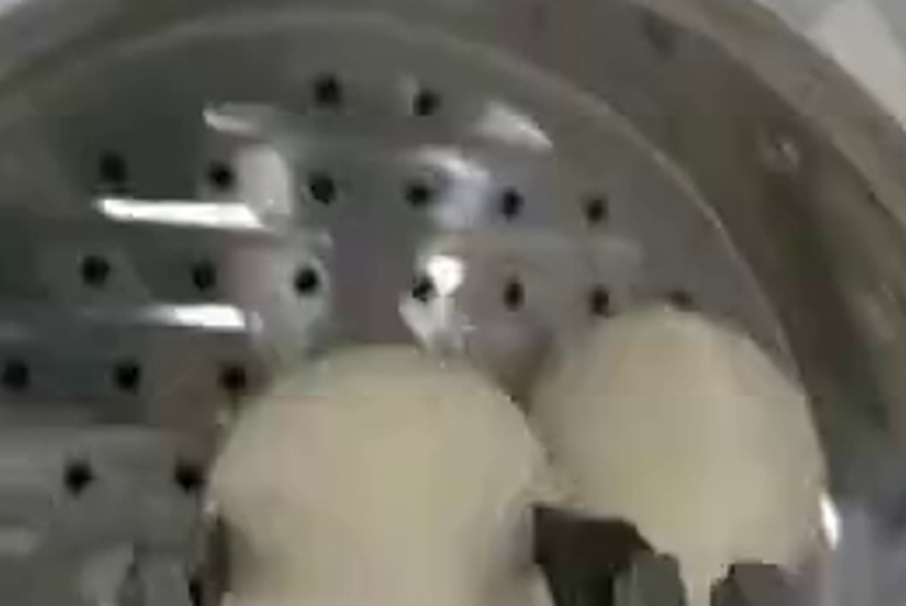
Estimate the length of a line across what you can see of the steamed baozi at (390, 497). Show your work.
True size ≈ 6.3 cm
Edges: (208, 497), (550, 497)
Size in pixels = 550 − 208 = 342 px
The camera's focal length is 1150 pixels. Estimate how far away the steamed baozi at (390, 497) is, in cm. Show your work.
Depth = focal length × true size / size in pixels = 1150 × 6.3 / 342 = 21.2 cm
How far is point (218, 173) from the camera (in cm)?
26.1
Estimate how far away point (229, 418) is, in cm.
26.2
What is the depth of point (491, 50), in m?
0.28
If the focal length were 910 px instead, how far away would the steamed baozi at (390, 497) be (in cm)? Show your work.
Depth = focal length × true size / size in pixels = 910 × 6.3 / 342 = 16.8 cm
